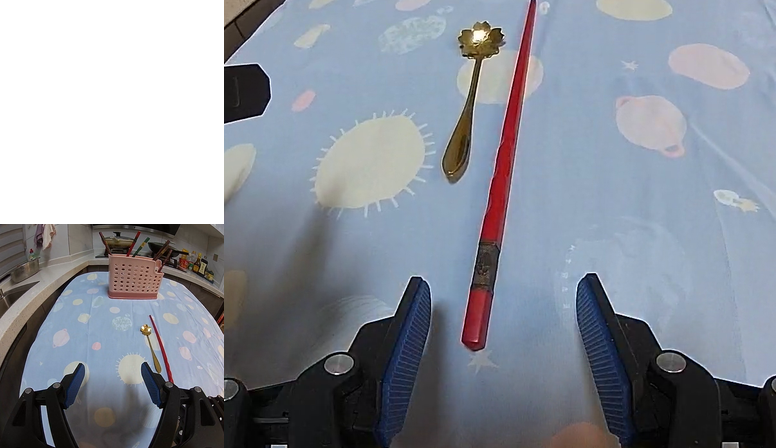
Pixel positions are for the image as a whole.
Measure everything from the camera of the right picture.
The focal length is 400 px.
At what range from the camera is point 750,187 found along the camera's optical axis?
0.481 ft

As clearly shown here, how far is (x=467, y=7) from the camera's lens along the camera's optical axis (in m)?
0.264

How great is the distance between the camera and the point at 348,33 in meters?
0.272

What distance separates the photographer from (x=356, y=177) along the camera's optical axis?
185mm

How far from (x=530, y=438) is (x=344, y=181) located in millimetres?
142

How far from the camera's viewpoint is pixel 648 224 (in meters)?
0.147

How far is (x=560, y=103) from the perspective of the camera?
0.624 feet

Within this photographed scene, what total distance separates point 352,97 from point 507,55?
3.83 inches

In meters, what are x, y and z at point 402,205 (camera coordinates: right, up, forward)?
(-0.042, 0.008, 0.170)

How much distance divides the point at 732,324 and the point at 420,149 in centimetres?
15.5

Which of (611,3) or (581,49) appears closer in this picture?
(581,49)

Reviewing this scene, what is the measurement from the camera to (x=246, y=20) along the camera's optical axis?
36.6 centimetres

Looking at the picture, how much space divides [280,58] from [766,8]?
0.394 m

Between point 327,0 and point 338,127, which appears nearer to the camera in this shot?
point 338,127

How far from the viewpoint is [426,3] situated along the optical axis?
0.913ft

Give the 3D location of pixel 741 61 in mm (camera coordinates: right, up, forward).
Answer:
(144, 93, 190)

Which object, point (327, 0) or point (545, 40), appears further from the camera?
point (327, 0)
